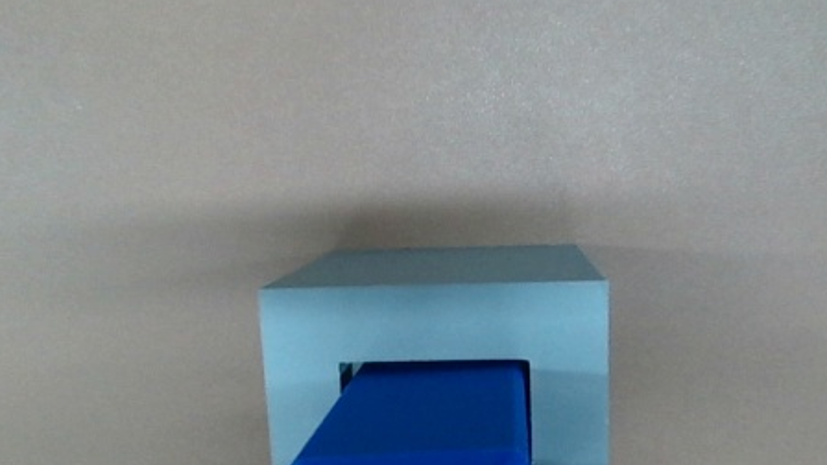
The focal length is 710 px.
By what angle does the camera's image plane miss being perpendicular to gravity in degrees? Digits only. 9
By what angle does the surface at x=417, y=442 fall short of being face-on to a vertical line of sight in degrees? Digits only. 88
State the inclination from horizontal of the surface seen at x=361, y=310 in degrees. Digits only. 1
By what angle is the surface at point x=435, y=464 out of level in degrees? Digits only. 67
